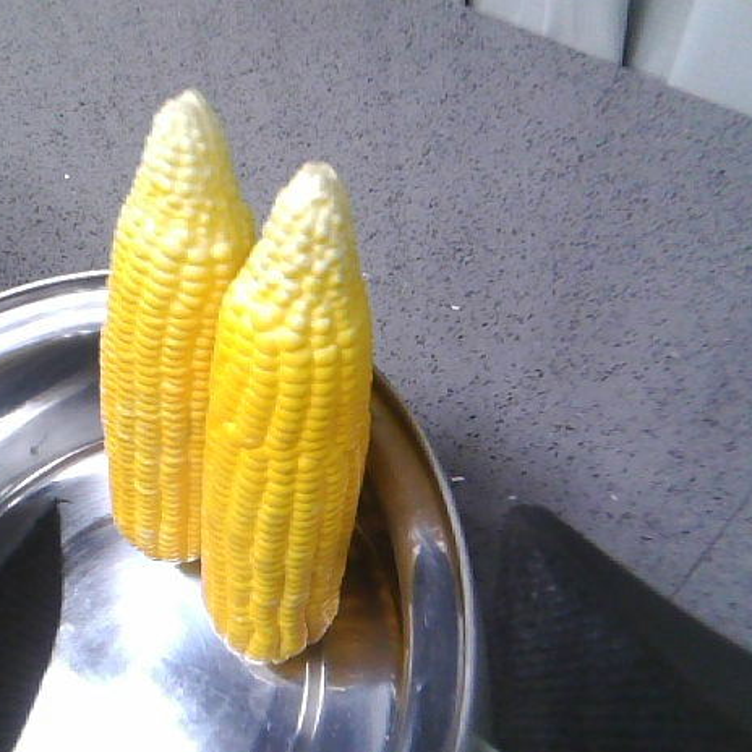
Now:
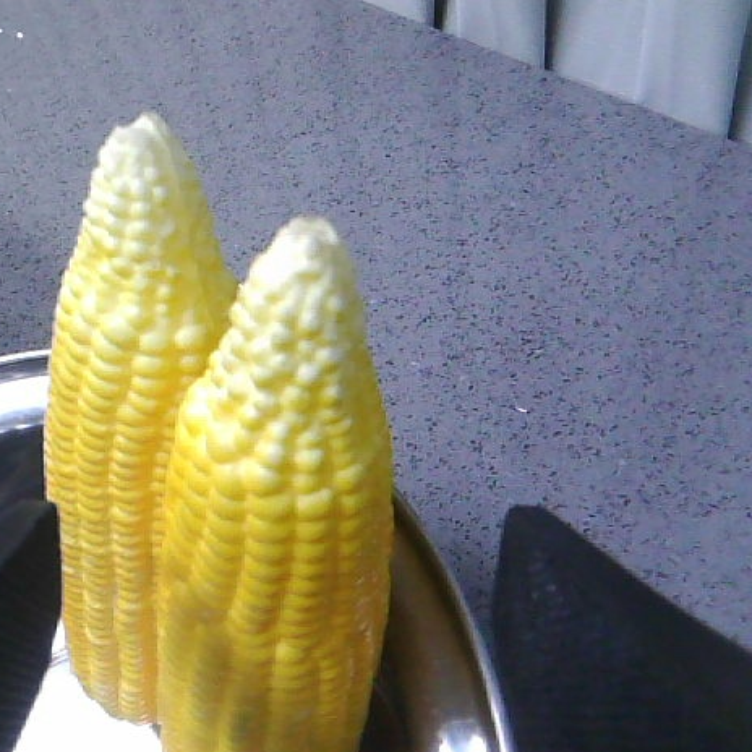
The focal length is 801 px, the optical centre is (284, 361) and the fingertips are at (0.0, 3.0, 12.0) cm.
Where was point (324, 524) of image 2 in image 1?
[332, 368]
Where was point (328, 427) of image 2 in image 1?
[333, 302]
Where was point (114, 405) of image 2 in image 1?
[167, 304]
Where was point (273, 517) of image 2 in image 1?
[298, 365]
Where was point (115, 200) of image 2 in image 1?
[171, 153]
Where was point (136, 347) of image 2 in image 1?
[185, 259]
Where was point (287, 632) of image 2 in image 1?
[306, 447]
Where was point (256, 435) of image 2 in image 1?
[286, 310]
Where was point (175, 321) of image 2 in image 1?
[212, 239]
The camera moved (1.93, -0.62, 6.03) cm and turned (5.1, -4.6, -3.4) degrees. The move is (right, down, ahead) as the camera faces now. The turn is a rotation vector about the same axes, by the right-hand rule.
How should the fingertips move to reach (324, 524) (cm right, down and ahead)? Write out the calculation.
Match in image 1: (332, 368)
Lens distortion: small
With the camera's turn undone = (332, 368) rotated by (-5.1, 4.6, 3.4) degrees = (395, 445)
Disparity in y = 445 - 524 = -79 px
Pixels from centre = 445 - 361 = 84 px
Depth = (focal length * move down - pixels from centre * move ahead) / disparity = (801 * (-0.62) - 84 * 6.03) / (-79) = (-496.62 - 506.52) / (-79) = -1003.14 / (-79) = 12.7 cm
Right of the camera = (x - centre x) * depth / focal length = (324 - 284) * 12.7 / 801 = 0.6 cm
Down from the camera = (y - centre y) * depth / focal length = (524 - 361) * 12.7 / 801 = 2.6 cm
From the fingertips = (right, down, depth) - fingertips = (0.6, 2.6, 12.7) - (0.0, 3.0, 12.0) = (0.6, -0.4, 0.7) cm
Would the fingertips close on that exact spot? maybe
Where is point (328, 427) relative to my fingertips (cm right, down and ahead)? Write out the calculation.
Match in image 1: (333, 302)
Lens distortion: small
With the camera's turn undone = (333, 302) rotated by (-5.1, 4.6, 3.4) degrees = (399, 378)
Disparity in x = 399 - 328 = 71 px
Pixels from centre = 399 - 284 = 115 px
Depth = (focal length * move right - pixels from centre * move ahead) / disparity = (801 * 1.93 - 115 * 6.03) / 71 = (1545.93 - 693.45) / 71 = 852.48 / 71 = 12.0 cm
Right of the camera = (x - centre x) * depth / focal length = (328 - 284) * 12.0 / 801 = 0.7 cm
Down from the camera = (y - centre y) * depth / focal length = (427 - 361) * 12.0 / 801 = 1.0 cm
From the fingertips = (right, down, depth) - fingertips = (0.7, 1.0, 12.0) - (0.0, 3.0, 12.0) = (0.7, -2.0, 0.0) cm
Would the fingertips close on that exact spot? no
